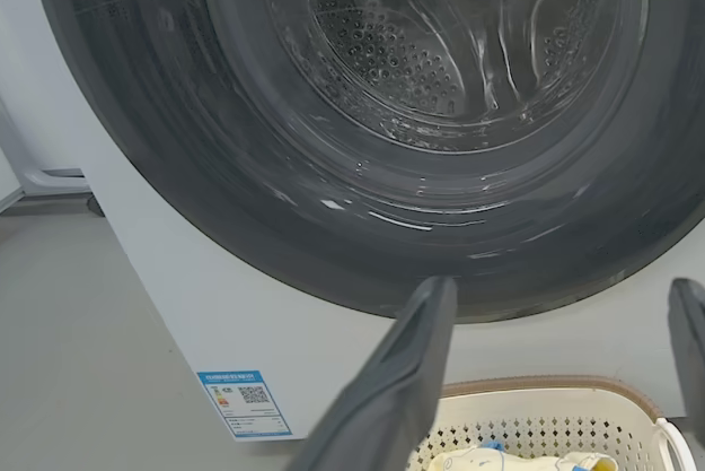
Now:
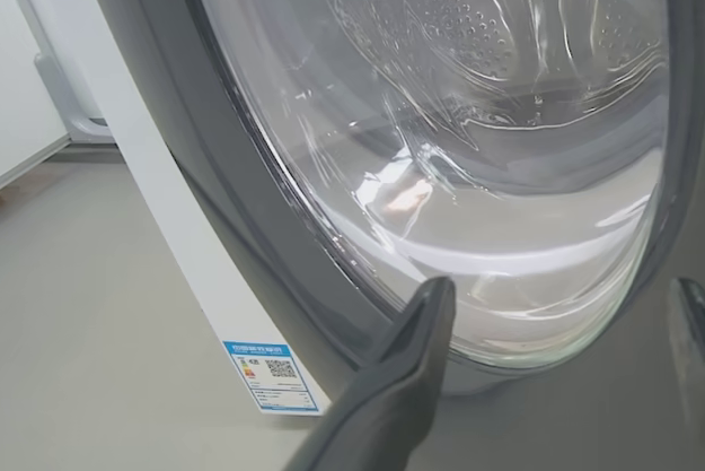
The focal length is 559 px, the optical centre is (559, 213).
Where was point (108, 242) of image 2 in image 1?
[69, 291]
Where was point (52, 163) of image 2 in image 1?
[5, 217]
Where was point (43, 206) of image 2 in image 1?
out of view
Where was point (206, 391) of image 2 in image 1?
[180, 427]
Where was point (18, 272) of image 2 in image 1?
out of view
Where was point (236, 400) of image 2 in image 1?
[210, 433]
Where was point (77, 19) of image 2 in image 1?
[54, 78]
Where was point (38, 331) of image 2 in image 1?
[4, 383]
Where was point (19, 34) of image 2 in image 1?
out of view
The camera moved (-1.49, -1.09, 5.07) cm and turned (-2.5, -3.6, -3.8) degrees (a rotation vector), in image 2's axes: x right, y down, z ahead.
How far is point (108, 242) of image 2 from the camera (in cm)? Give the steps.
In image 1: (69, 291)
Lens distortion: too large to triangulate
Depth by eye ≈ 89.6 cm
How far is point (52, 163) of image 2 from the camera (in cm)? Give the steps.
In image 1: (5, 217)
Lens distortion: too large to triangulate
Depth by eye ≈ 113.6 cm
